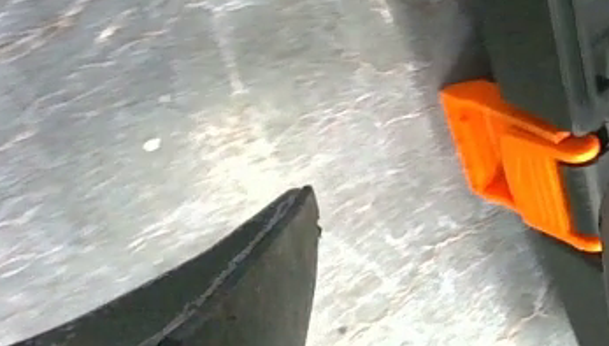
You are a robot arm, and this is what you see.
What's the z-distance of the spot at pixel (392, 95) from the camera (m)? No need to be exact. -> 0.21
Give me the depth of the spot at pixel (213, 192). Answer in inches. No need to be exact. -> 8
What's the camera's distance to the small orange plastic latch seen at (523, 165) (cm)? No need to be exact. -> 19
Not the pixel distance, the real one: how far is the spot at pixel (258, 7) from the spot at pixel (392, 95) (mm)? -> 45
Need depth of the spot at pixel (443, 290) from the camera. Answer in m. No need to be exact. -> 0.24
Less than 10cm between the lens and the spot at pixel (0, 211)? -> no
